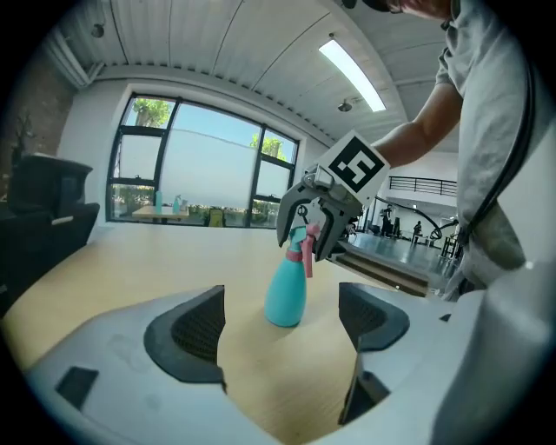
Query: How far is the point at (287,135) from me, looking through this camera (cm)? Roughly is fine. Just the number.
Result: 268
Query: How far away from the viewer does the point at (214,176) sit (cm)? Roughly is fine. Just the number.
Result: 216
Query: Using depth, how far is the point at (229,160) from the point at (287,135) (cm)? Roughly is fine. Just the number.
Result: 147
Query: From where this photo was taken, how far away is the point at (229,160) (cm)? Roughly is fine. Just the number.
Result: 224
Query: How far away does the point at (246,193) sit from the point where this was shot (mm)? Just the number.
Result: 2570
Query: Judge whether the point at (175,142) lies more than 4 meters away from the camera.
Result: No.
